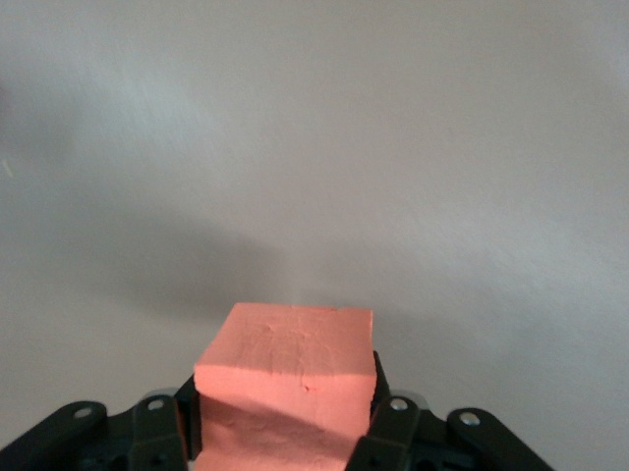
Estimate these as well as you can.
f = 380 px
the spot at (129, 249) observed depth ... 28.0 centimetres
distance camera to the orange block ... 12.9 centimetres
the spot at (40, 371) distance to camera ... 29.0 centimetres
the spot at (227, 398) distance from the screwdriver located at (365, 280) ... not visible
